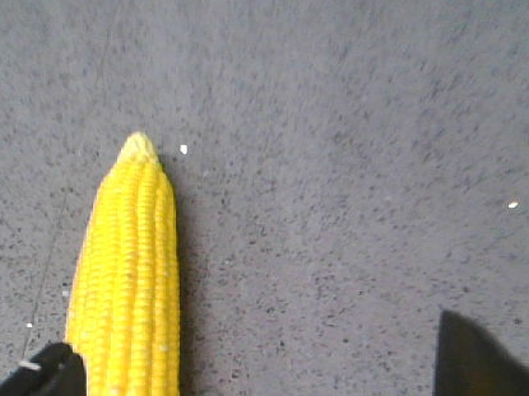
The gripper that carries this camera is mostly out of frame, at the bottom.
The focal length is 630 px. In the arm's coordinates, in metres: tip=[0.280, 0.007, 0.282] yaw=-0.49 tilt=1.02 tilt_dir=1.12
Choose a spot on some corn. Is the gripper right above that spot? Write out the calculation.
Corn: pixel (124, 302)
Where the gripper would land: below the image
Gap right in the image ≈ -0.068 m
Gap up in the image ≈ 0.086 m
Image right, in the arm's axes = (cos(yaw), sin(yaw)) = (cos(-0.49), sin(-0.49)) = (0.882, -0.471)
Image up, in the arm's axes = (-sin(yaw), cos(yaw)) = (0.471, 0.882)
Move = gap right × image right + gap up × image up = -0.068 × (0.882, -0.471) + 0.086 × (0.471, 0.882) = (-0.019, 0.108) m
Target = tip + move = (0.280, 0.007) + (-0.019, 0.108) = (0.261, 0.115) m
Length of the move = √((-0.019)² + 0.108²) = 0.110 m
Lined up (within 0.02 m)? 0.110 ≥ 0.02, so no
